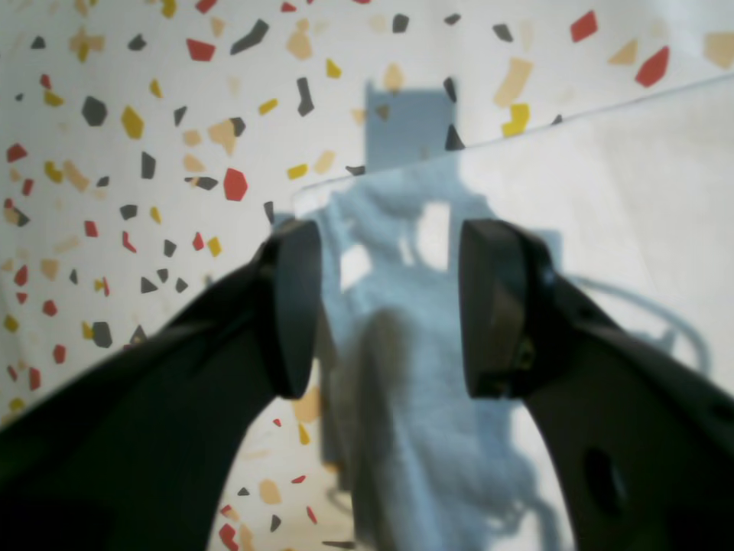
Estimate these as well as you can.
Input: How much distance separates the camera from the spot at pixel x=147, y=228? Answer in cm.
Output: 21.1
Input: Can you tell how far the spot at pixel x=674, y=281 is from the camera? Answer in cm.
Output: 13.4
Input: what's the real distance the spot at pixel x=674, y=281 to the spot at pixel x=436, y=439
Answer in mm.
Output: 110
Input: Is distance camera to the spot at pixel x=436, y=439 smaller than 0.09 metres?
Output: No
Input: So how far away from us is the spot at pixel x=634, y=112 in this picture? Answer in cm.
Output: 13.2
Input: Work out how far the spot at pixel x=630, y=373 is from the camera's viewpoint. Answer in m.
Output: 0.061
